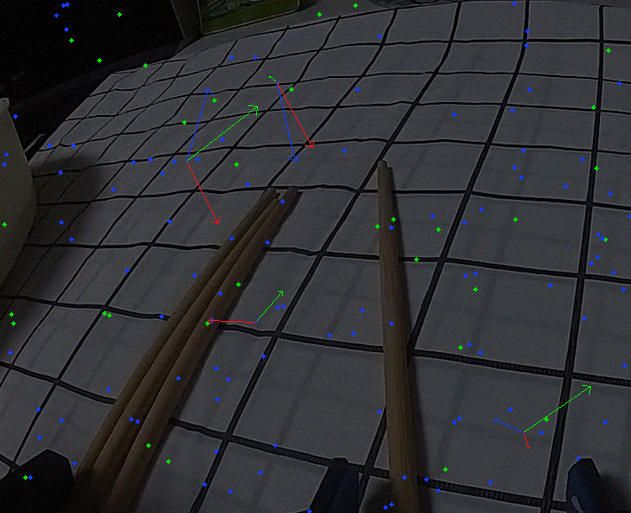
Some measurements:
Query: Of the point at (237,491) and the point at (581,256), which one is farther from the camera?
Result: The point at (581,256)
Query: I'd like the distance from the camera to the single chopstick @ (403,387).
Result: Approx. 144 mm
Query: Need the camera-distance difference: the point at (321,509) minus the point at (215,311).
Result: Approx. -98 mm
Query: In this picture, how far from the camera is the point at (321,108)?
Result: Approx. 300 mm
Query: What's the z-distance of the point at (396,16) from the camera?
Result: Approx. 347 mm
